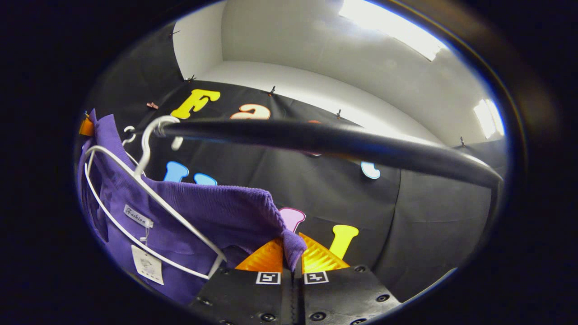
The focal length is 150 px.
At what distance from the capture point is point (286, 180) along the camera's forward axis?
25.53 inches

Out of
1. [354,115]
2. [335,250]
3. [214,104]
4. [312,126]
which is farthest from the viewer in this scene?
[354,115]

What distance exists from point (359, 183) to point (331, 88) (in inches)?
46.46

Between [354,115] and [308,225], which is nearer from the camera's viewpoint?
[308,225]

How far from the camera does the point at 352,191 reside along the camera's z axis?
2.284 feet

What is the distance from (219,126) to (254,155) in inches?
23.51

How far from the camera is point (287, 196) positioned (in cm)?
61.9

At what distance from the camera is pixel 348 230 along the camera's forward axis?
60.8 cm

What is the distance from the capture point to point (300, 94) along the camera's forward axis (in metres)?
1.168

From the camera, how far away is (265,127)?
6.9cm

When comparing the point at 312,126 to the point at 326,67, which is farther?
the point at 326,67

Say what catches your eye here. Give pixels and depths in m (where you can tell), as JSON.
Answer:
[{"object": "white hanger", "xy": [149, 189]}, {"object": "post", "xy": [494, 194]}, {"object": "black rail", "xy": [343, 144], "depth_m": 0.059}]

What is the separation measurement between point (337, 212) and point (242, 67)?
1930mm

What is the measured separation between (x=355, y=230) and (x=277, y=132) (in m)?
0.754

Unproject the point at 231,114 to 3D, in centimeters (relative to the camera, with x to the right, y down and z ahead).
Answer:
(-32.7, -32.5, 71.5)

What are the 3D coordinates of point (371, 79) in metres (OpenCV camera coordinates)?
(0.948, -1.132, 1.182)

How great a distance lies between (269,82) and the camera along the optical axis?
1201 millimetres

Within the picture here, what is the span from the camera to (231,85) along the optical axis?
817mm
